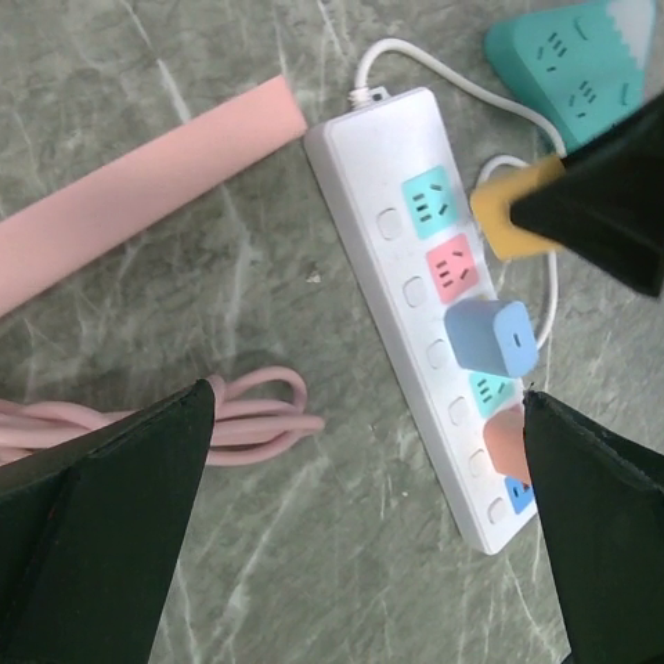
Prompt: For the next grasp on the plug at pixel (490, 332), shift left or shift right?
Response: right

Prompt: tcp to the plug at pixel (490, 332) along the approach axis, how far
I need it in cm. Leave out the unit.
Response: 11.1

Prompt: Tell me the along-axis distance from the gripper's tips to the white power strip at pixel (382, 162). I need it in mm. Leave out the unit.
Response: 177

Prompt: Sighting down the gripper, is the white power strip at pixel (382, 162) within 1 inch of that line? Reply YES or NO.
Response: NO

